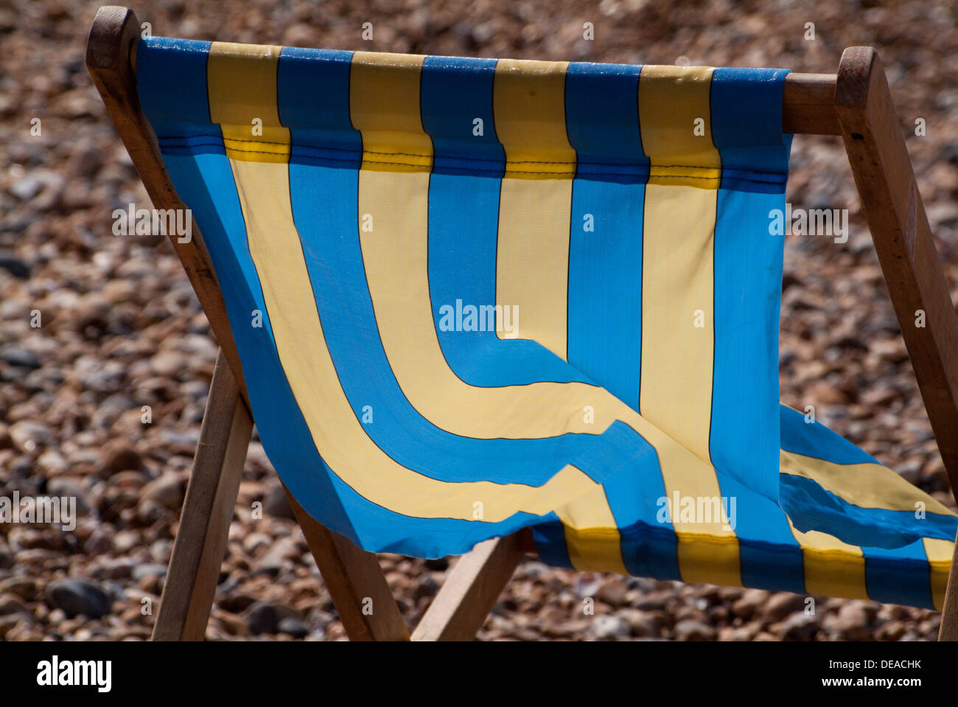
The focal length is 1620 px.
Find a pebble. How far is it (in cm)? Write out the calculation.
Location: (77, 598)
Opposite edges: (46, 590), (111, 605)
Span in the image = sqrt((111 - 46)^2 + (605 - 590)^2) = 67 px
True span ≈ 6.4 cm
Depth = focal length * true span / span in the image = 1620 * 6.4 / 67 = 154.7 cm
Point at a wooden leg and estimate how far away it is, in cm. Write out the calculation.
Location: (205, 512)
Opposite edges: (179, 638), (225, 359)
Span in the image = sqrt((225 - 179)^2 + (638 - 359)^2) = 283 px
True span ≈ 18.8 cm
Depth = focal length * true span / span in the image = 1620 * 18.8 / 283 = 107.6 cm
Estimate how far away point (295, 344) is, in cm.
104.6
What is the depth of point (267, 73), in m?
0.981
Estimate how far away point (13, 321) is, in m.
2.060
